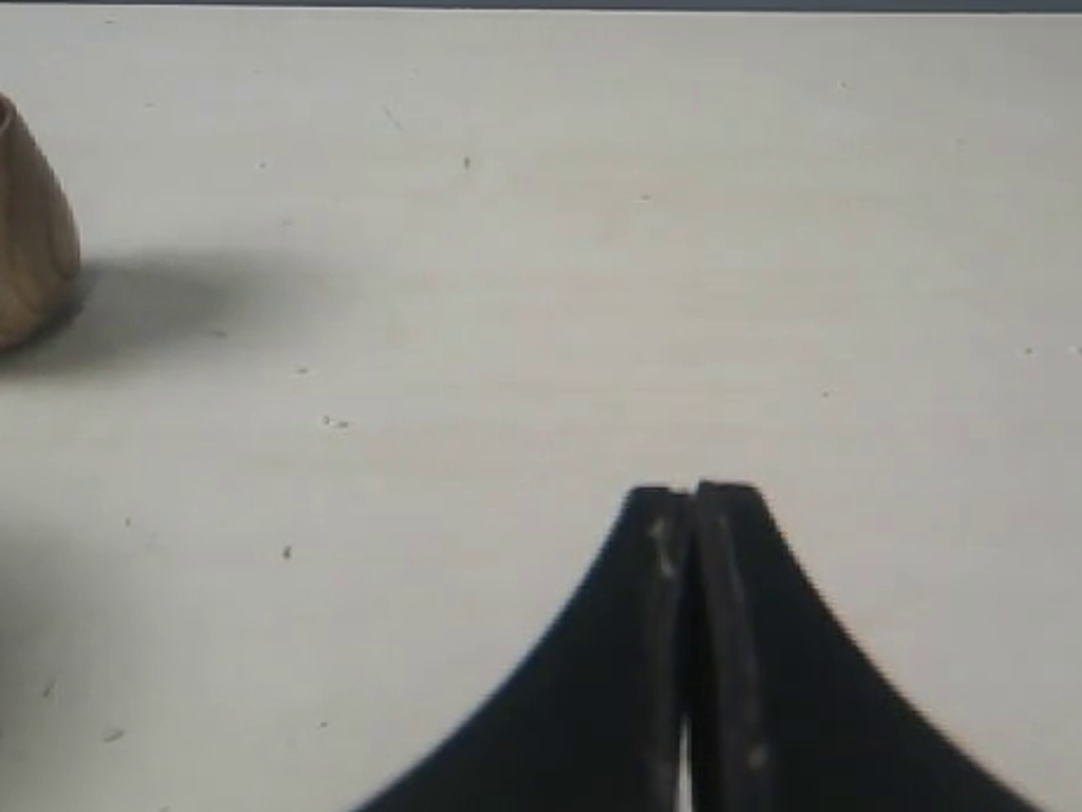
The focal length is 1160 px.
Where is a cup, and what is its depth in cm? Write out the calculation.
Position in the image: (12, 217)
Edge pixels: (16, 111), (16, 344)
Size in the image = 344 - 111 = 233 px
Actual size ~ 7.9 cm
Distance from the camera = focal length * actual size / size in the image = 1160 * 7.9 / 233 = 39.3 cm
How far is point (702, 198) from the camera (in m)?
0.505
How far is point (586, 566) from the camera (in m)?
0.337
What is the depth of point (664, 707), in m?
0.078
